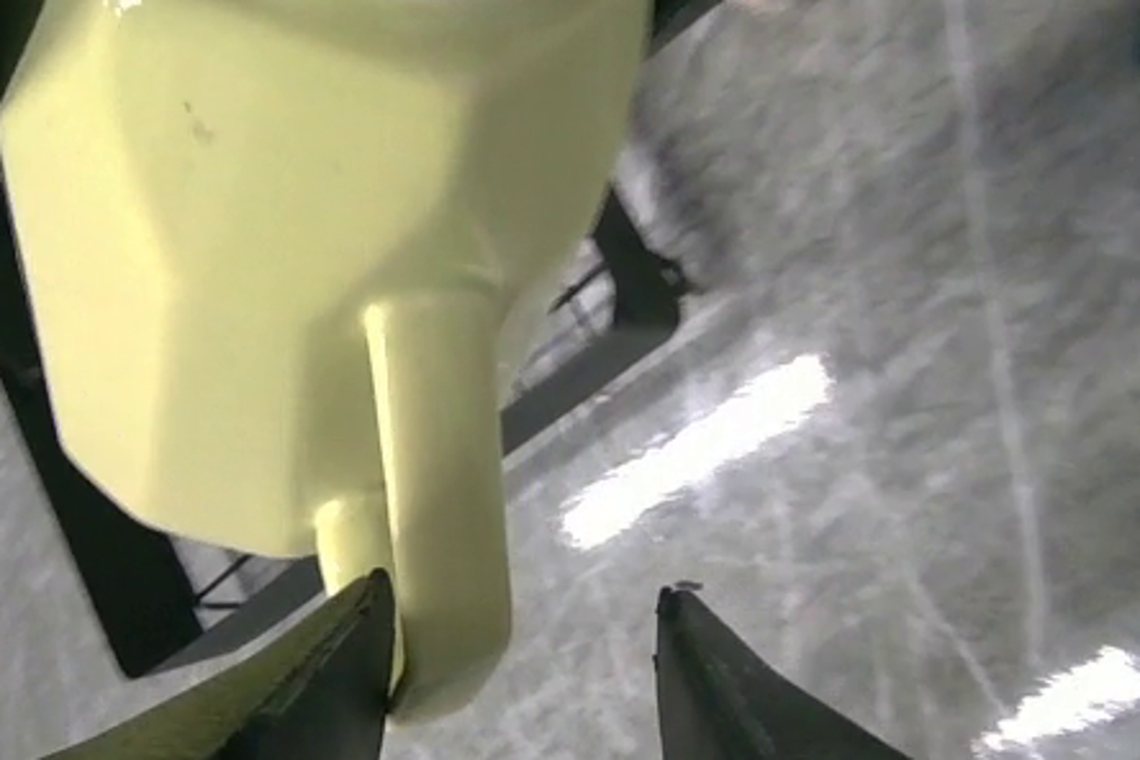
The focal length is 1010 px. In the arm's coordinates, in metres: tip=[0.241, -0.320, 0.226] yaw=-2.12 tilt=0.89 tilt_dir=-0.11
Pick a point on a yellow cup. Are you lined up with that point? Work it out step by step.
Yellow cup: pixel (317, 101)
Spot straight below the gripper: (526, 606)
Error right in the picture: about 0.008 m, ignoring height (the point only appears left of the landing spot because of the viewpoint)
Error up in the picture: about 0.059 m
Picture right, in the arm's axes = (cos(yaw), sin(yaw)) = (cos(-2.12), sin(-2.12)) = (-0.522, -0.853)
Picture up, in the arm's axes = (-sin(yaw), cos(yaw)) = (0.853, -0.522)
Move = error right * picture right + error up * picture up = 0.008 * (-0.522, -0.853) + 0.059 * (0.853, -0.522) = (0.046, -0.038) m
Goal = tip + move = (0.241, -0.320) + (0.046, -0.038) = (0.287, -0.358) m
Length of the move = sqrt(0.046^2 + (-0.038)^2) = 0.060 m
Lined up (within 0.02 m)? 0.060 >= 0.02, so no
